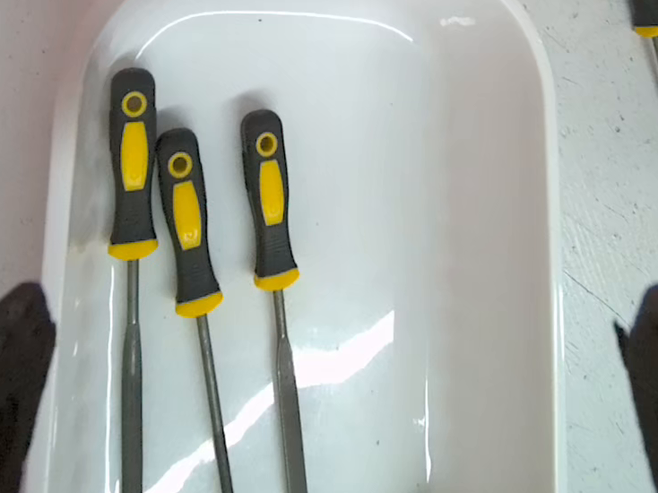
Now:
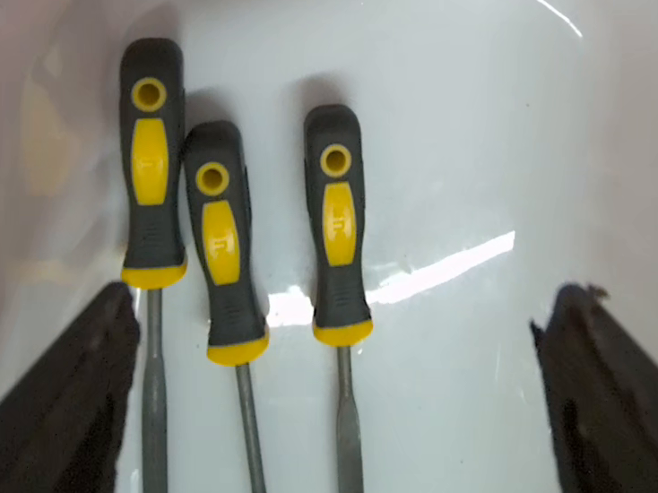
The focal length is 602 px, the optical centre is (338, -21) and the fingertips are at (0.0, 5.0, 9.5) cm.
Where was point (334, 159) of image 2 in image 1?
[265, 143]
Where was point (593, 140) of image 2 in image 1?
[436, 121]
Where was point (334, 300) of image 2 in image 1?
[270, 253]
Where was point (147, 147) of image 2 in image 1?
[133, 144]
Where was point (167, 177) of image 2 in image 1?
[146, 167]
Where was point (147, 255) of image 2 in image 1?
[129, 232]
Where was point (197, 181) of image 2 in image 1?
[168, 168]
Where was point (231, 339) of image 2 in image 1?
[195, 294]
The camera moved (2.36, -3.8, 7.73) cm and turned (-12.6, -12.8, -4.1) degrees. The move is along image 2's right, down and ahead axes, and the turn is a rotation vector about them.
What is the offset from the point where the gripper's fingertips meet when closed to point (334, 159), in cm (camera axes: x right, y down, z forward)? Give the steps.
Match in image 1: (265, 143)
Lens distortion: small
With the camera's turn undone = (265, 143) rotated by (12.6, 12.8, 4.1) degrees = (394, 5)
Disparity in y = 5 - 159 = -154 px
Pixels from centre = 5 - (-21) = 26 px
Depth = (focal length * move down - pixels from centre * move ahead) / disparity = (602 * (-3.8) - 26 * 7.73) / (-154) = (-2287.6 - 200.98) / (-154) = -2488.58 / (-154) = 16.2 cm
Right of the camera ≈ -0.1 cm
Down from the camera ≈ 4.5 cm
From the fingertips = (right, down, depth) - fingertips = (-0.1, 4.5, 16.2) - (0.0, 5.0, 9.5) = (-0.1, -0.5, 6.7) cm
Between the fingers? no
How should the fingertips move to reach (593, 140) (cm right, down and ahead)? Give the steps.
Match in image 1: (436, 121)
Lens distortion: small
With the camera's turn undone = (436, 121) rotated by (12.6, 12.8, 4.1) degrees = (571, 2)
Disparity in y = 2 - 140 = -138 px
Pixels from centre = 2 - (-21) = 23 px
Depth = (focal length * move down - pixels from centre * move ahead) / disparity = (602 * (-3.8) - 23 * 7.73) / (-138) = (-2287.6 - 177.79) / (-138) = -2465.39 / (-138) = 17.9 cm
Right of the camera ≈ 7.6 cm
Down from the camera ≈ 4.5 cm
From the fingertips = (right, down, depth) - fingertips = (7.6, 4.5, 17.9) - (0.0, 5.0, 9.5) = (7.6, -0.5, 8.4) cm
Between the fingers? no
